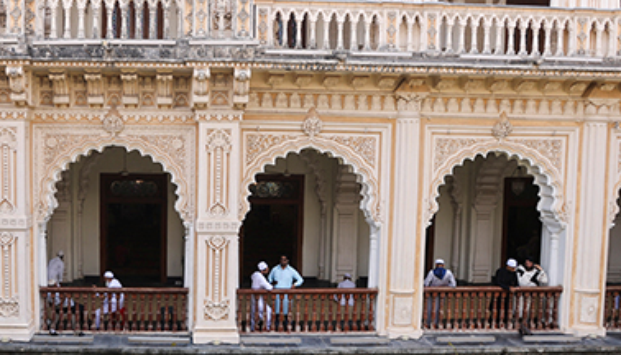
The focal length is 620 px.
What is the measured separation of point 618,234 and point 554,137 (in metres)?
4.38

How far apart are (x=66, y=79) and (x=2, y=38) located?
2.85ft

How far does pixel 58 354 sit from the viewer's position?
7155 mm

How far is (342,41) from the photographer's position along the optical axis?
8.05 m

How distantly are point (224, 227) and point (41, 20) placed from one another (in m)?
3.37

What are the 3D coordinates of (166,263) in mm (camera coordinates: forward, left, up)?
(10525, 2480, -1491)

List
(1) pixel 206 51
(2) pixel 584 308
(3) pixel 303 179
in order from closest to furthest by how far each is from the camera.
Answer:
1. (1) pixel 206 51
2. (2) pixel 584 308
3. (3) pixel 303 179

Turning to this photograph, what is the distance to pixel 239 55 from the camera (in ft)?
23.9

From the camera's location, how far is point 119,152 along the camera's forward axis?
10.2m

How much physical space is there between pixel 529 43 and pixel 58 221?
765cm

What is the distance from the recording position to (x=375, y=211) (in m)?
8.27

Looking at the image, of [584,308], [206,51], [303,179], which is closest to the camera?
[206,51]

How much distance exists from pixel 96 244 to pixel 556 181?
707cm

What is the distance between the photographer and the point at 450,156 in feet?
27.7

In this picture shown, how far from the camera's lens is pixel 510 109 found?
8551 millimetres

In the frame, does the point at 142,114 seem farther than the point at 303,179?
No

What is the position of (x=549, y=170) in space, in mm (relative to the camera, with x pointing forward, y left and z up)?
(8748, -3039, 97)

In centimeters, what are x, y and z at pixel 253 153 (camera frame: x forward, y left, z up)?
(789, 73, 30)

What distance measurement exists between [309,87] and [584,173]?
378 centimetres

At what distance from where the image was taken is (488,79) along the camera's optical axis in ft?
27.1

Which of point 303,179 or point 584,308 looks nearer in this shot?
point 584,308

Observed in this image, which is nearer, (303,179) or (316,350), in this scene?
(316,350)

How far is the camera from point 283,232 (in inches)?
429
